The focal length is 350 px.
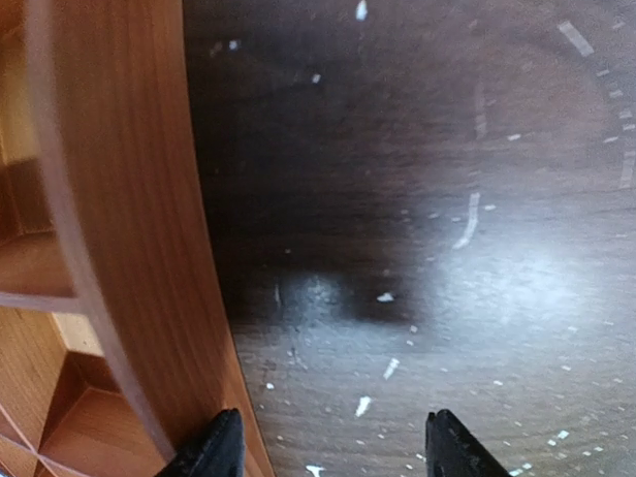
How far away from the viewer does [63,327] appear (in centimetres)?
12.7

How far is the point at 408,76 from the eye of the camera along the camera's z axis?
0.261 ft

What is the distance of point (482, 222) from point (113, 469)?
0.159 meters

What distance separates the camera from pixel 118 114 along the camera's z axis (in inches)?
2.29

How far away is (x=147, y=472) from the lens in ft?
0.325

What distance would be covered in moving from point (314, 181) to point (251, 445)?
0.346 ft

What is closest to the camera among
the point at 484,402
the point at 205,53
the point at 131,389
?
the point at 131,389

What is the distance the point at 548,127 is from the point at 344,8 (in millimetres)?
63

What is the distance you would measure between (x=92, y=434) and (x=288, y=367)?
0.321 ft

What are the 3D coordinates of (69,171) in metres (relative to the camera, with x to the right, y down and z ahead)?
(-0.041, -0.011, 0.046)

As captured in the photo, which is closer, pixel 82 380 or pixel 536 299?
pixel 536 299

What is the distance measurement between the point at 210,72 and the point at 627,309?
16.4cm

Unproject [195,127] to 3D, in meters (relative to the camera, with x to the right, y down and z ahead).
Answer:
(-0.035, -0.031, 0.091)

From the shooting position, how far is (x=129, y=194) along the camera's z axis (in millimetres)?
63

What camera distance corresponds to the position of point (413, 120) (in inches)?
3.29

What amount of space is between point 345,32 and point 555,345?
0.408ft

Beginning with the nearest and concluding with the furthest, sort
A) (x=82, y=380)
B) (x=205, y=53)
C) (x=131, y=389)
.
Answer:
(x=131, y=389) → (x=205, y=53) → (x=82, y=380)

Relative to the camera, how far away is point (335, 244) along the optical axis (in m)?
0.099

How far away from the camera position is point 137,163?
0.066 metres

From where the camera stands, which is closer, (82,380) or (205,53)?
(205,53)

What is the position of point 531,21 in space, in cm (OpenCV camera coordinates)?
(5.6, -5.9, 6.8)

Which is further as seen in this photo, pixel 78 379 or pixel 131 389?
pixel 78 379

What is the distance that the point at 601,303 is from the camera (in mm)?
94
